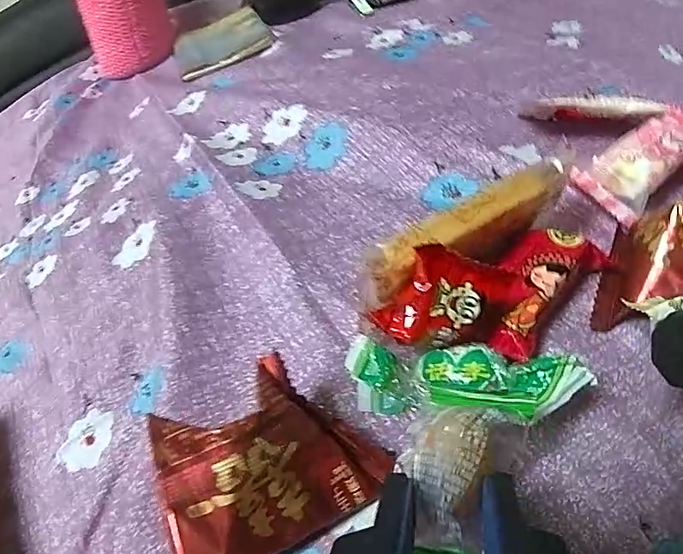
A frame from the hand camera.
Q: distance from camera to point x=455, y=505? Tell me briefly.
A: The camera sees point x=455, y=505 at a depth of 11.0 centimetres.
Q: Guess how far point x=626, y=396 is from the lens. Tell me briefly.
A: The range from the camera to point x=626, y=396 is 13.8 centimetres.
Q: which is deeper point x=62, y=66 or point x=339, y=62
Answer in a sentence.
A: Checking point x=62, y=66 against point x=339, y=62, the farther from the camera turns out to be point x=62, y=66.
Q: Need the camera-distance difference: point x=88, y=119 minus point x=668, y=134. Answer in a sentence.
A: Point x=88, y=119 is more remote from the camera than point x=668, y=134 by 20.0 centimetres.
Q: Could you work out the distance between point x=88, y=119 and point x=62, y=66? Tell me briefly.
A: Point x=88, y=119 and point x=62, y=66 are 100.7 centimetres apart.
Q: I'd like the distance from the camera to point x=263, y=59. Tell me briefly.
A: Judging by eye, point x=263, y=59 is 37.8 centimetres from the camera.
Q: Measure point x=626, y=396 to point x=339, y=62, straight line. Answer in a sentence.
A: A straight line from point x=626, y=396 to point x=339, y=62 would be 28.7 centimetres long.
